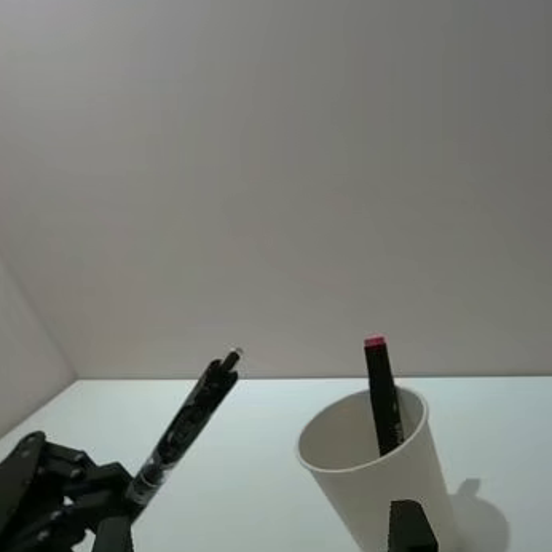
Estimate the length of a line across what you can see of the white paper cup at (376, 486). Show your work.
Physical size ≈ 7.1 cm
Edges: (333, 507), (436, 457)
Apparent size = √((436 − 333)² + (507 − 457)²) = 114 px
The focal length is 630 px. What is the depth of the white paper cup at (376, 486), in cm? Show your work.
Depth = focal length × physical size ÷ apparent size = 630 × 7.1 ÷ 114 = 39.2 cm
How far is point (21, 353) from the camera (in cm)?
103.7
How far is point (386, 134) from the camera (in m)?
0.524
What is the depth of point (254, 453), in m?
0.660
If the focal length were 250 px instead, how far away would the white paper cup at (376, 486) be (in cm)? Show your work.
Depth = focal length × physical size ÷ apparent size = 250 × 7.1 ÷ 114 = 15.6 cm
